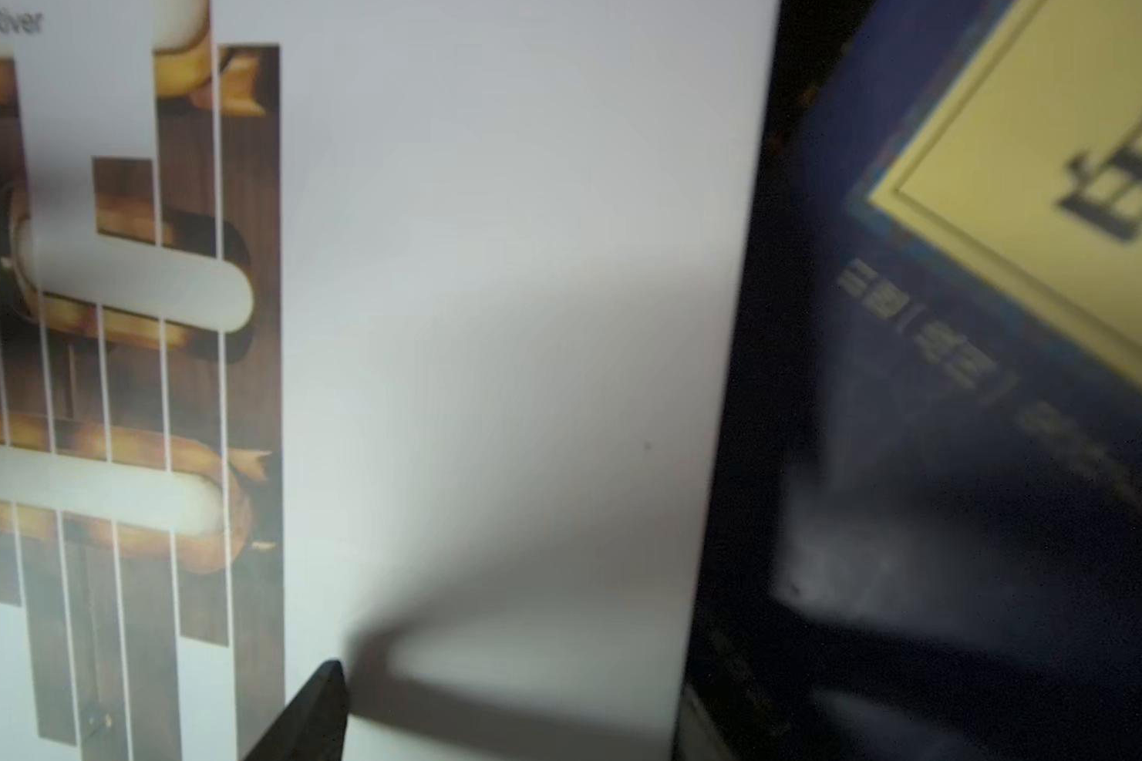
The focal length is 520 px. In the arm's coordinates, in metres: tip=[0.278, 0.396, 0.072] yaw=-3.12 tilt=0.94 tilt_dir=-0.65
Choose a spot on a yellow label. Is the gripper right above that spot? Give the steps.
Yellow label: pixel (1049, 185)
Spot straight below the gripper: (492, 692)
Offset right in the image ≈ 0.073 m
Offset up in the image ≈ 0.067 m
Image right, in the arm's axes = (cos(yaw), sin(yaw)) = (cos(-3.12), sin(-3.12)) = (-1.000, -0.022)
Image up, in the arm's axes = (-sin(yaw), cos(yaw)) = (0.022, -1.000)
Move = offset right × image right + offset up × image up = 0.073 × (-1.000, -0.022) + 0.067 × (0.022, -1.000) = (-0.072, -0.069) m
New position = tip + move = (0.278, 0.396) + (-0.072, -0.069) = (0.206, 0.327) m
Length of the move = √((-0.072)² + (-0.069)²) = 0.100 m
Lined up (within 0.02 m)? 0.100 ≥ 0.02, so no
